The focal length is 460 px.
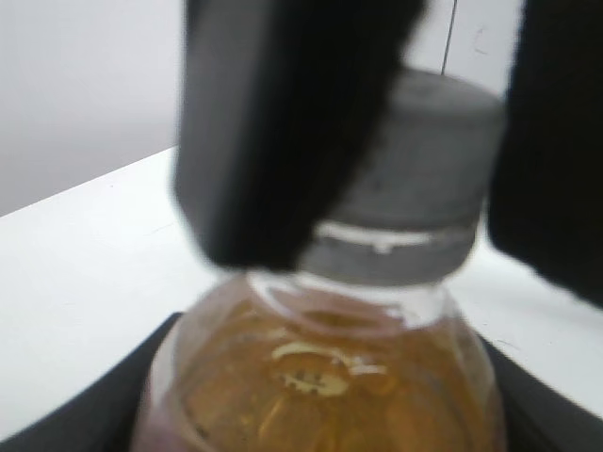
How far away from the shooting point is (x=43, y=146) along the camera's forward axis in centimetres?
60.1

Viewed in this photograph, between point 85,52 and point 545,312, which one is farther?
point 85,52

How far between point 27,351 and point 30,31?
0.41 m

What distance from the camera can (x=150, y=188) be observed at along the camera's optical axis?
539 millimetres

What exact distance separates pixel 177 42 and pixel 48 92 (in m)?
0.23

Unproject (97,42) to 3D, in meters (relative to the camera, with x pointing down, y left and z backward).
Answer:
(-0.223, 0.271, -0.621)

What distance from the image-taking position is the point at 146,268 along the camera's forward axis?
0.39 m

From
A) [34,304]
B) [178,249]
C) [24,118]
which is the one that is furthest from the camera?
[24,118]

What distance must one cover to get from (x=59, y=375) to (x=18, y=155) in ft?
1.28

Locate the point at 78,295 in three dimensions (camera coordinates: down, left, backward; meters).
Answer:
(0.065, 0.170, -0.357)

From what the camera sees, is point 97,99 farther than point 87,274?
Yes

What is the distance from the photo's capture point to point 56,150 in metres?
0.62

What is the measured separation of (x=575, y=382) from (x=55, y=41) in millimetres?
637

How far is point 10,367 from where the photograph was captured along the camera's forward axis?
0.944 ft

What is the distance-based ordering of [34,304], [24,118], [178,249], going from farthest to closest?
1. [24,118]
2. [178,249]
3. [34,304]

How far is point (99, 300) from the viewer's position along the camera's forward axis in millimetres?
352

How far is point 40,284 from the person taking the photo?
0.36m

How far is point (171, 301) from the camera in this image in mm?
357

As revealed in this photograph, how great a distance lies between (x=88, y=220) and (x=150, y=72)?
334 millimetres

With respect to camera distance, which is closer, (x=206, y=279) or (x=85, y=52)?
(x=206, y=279)

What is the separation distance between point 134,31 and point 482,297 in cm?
57.8

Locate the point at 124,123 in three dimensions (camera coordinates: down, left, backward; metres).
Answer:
(-0.130, 0.265, -0.699)

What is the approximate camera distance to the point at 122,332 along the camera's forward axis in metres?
0.32
